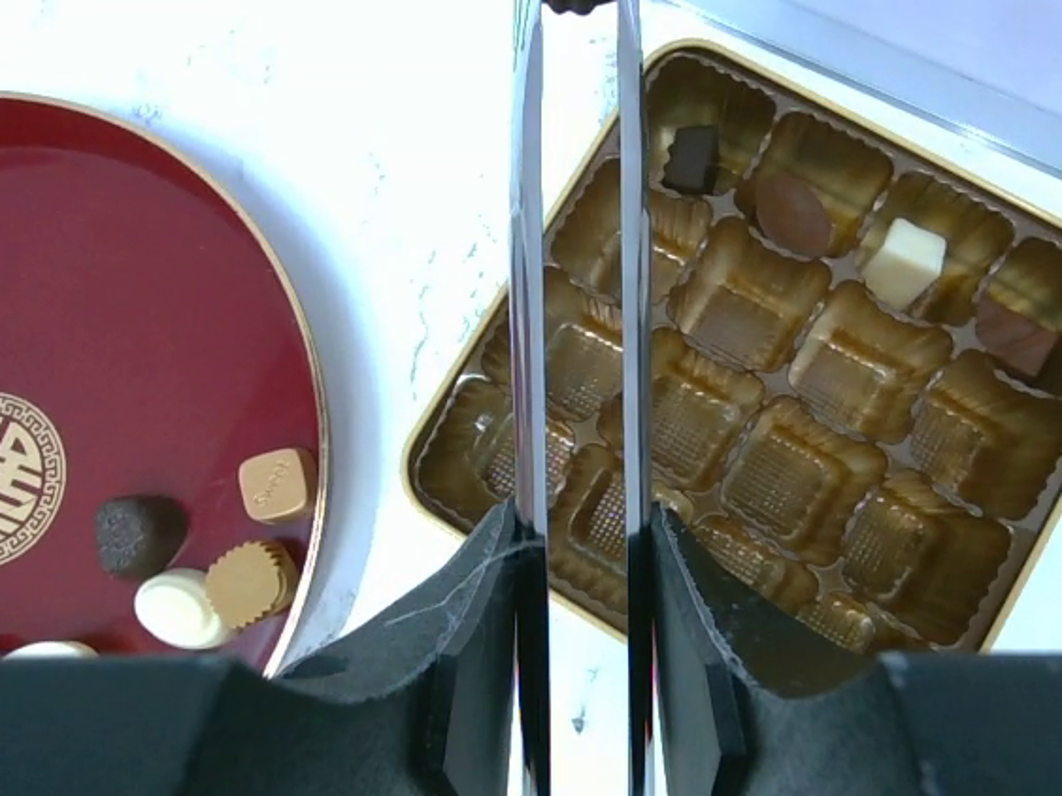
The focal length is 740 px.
Listing the chocolate located at (693, 166) and the gold round emblem located at (29, 459) by position from left to right, someone accidentally reversed the order. Which ended up first, the gold round emblem located at (29, 459) or the chocolate located at (693, 166)?
A) the gold round emblem B) the chocolate
Answer: B)
Moving the chocolate located at (693, 166) away from the photo's centre by pulling: which side is the puller on, left or right?
A) right B) left
Answer: A)
Suppose I mirror this picture across its vertical axis. Would the brown cell tray located at (859, 461) then appear on the right or left?
A) left B) right
Answer: A)
